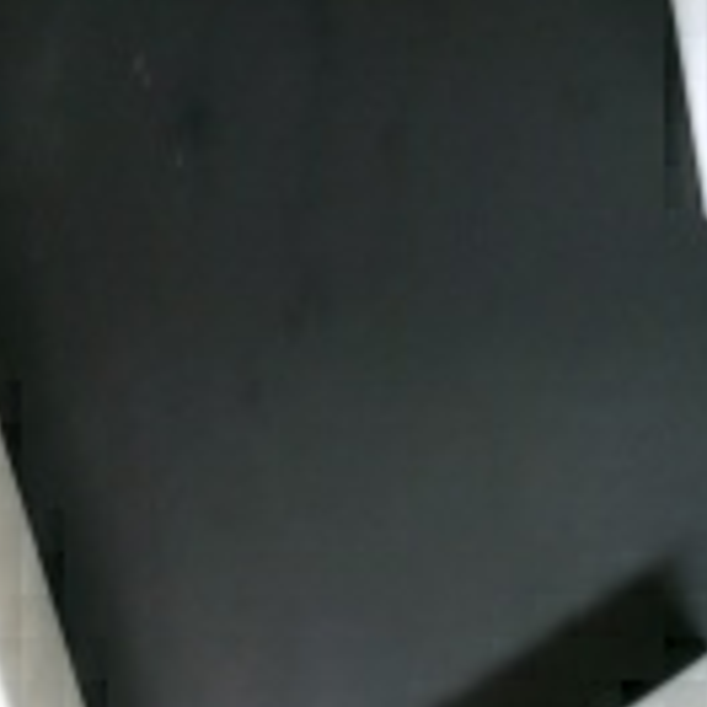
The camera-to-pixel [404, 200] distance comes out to 20.5 centimeters.
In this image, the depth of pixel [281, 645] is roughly 21.9 centimeters.
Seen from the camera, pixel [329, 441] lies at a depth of 21.2 centimeters.
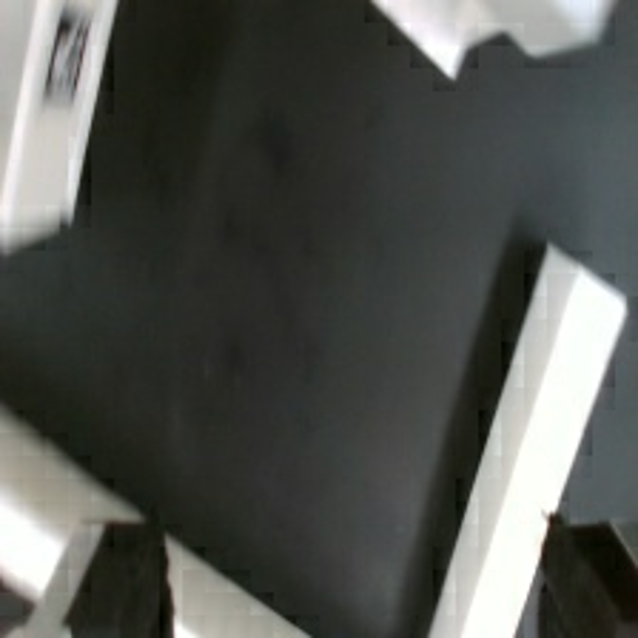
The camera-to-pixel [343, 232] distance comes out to 20.9 centimeters.
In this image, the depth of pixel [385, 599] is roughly 23.3 centimeters.
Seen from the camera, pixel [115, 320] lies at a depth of 22.2 centimeters.
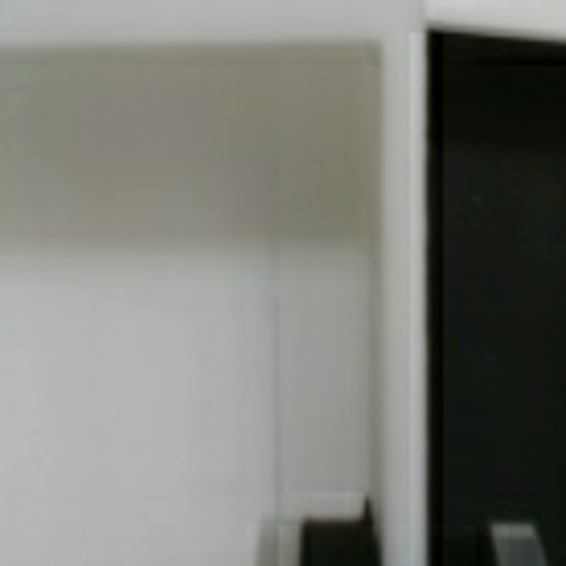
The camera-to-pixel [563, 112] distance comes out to 17.2 centimeters.
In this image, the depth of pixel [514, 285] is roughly 17.8 centimeters.
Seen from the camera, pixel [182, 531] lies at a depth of 14.1 centimeters.
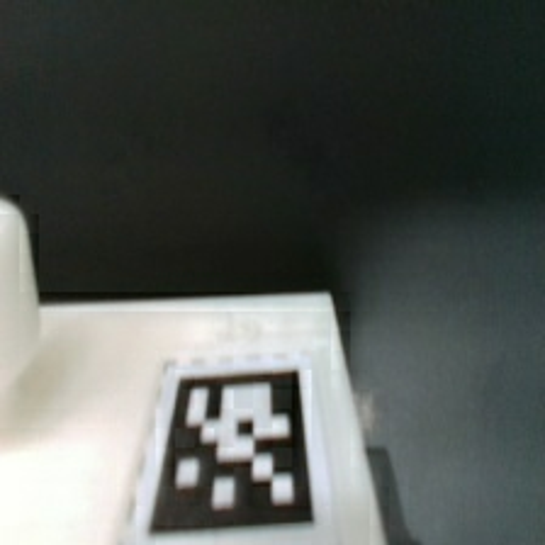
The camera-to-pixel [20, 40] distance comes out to 8.1 centimeters.
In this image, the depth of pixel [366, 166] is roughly 8.7 centimeters.
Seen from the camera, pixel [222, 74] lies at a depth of 8.3 centimeters.
